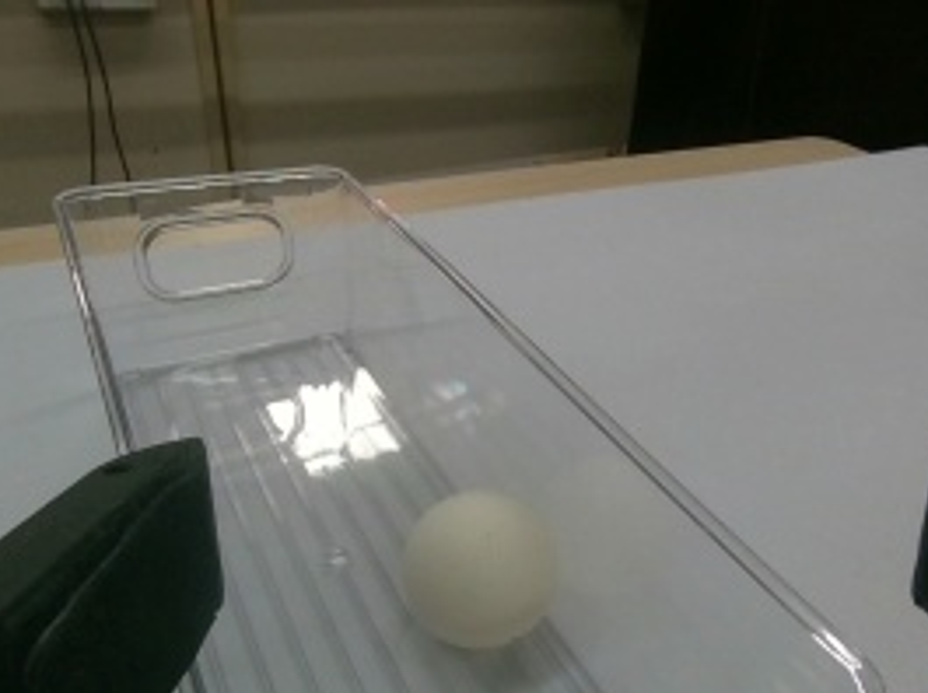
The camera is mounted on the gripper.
Compared to 5.7 centimeters, is the white ball @ (478,554) wider? -> no
